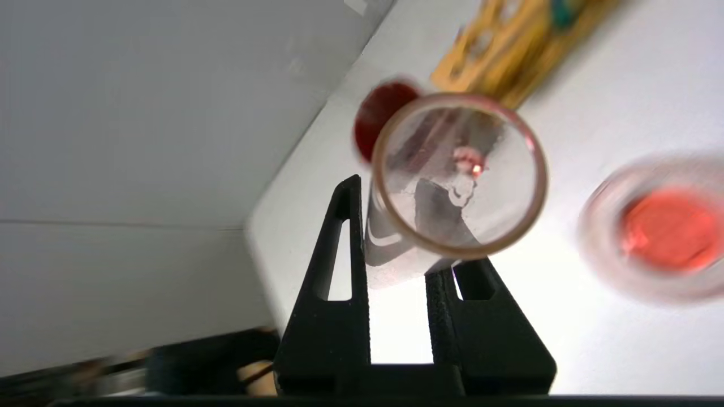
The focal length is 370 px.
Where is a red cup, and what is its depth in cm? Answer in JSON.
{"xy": [376, 115], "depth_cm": 33.8}
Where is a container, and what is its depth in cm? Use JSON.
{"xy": [662, 226], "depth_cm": 25.4}
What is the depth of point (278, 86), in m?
0.47
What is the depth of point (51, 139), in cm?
39.0
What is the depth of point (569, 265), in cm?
29.3
